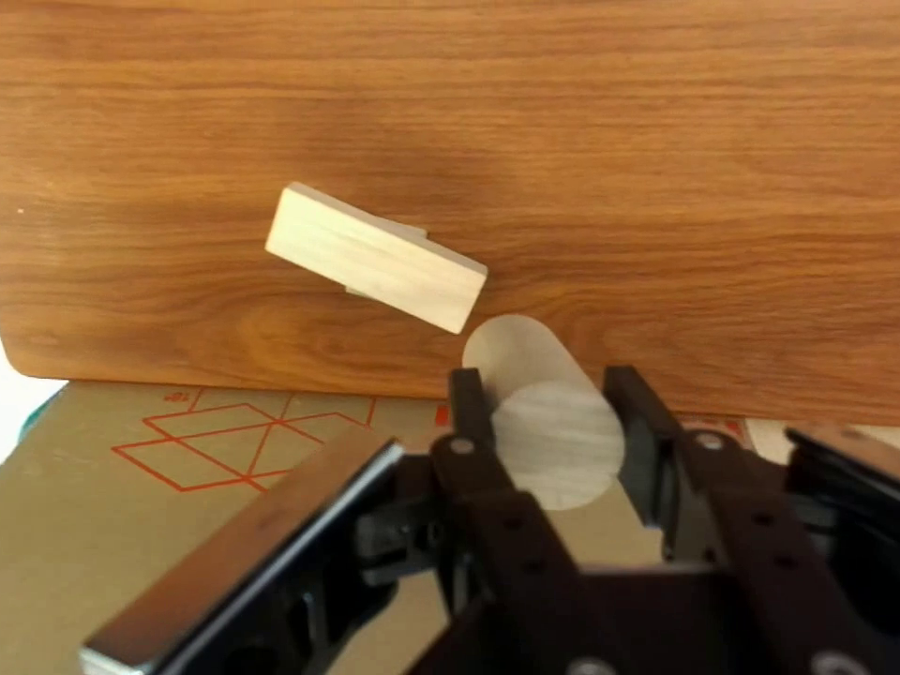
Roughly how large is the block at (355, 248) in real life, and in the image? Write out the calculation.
True span ≈ 9.0 cm
Edges: (276, 213), (474, 302)
Apparent span = √((474 - 276)² + (302 - 213)²) = 217 px
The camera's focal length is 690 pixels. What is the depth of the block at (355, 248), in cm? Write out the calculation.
Distance = focal length · true span / apparent span = 690 · 9.0 / 217 = 28.6 cm
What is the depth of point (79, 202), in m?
0.342
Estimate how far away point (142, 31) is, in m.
0.305
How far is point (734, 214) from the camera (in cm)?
30.1
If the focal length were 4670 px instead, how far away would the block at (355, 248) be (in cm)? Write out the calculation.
Distance = focal length · true span / apparent span = 4670 · 9.0 / 217 = 193.7 cm
